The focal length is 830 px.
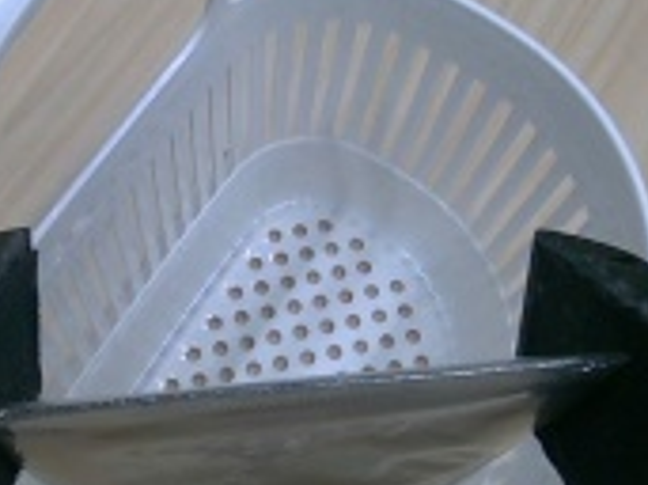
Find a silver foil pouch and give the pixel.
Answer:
(278, 449)

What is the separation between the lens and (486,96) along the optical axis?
0.208 metres

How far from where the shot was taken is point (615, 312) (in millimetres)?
88

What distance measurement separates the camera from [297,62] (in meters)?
0.220

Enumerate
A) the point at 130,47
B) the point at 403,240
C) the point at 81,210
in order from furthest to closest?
the point at 130,47 → the point at 403,240 → the point at 81,210

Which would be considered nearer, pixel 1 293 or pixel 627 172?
pixel 1 293

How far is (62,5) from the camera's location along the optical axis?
0.306m

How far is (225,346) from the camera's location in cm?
25.5

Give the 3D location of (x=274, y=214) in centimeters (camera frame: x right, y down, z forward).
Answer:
(-1.7, -0.9, 27.3)

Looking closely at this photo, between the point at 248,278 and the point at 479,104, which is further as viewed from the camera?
the point at 248,278

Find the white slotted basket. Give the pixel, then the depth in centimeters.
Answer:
[464, 100], 21.4 centimeters

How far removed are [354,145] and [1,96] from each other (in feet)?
0.433

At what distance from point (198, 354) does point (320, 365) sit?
0.122ft

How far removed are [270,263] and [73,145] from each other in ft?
0.275

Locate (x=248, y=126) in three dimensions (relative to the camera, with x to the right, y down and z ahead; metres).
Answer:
(-0.022, -0.033, 0.232)

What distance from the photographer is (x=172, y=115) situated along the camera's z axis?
18.5 centimetres

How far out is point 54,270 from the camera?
0.169 meters

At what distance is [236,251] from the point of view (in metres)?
0.265
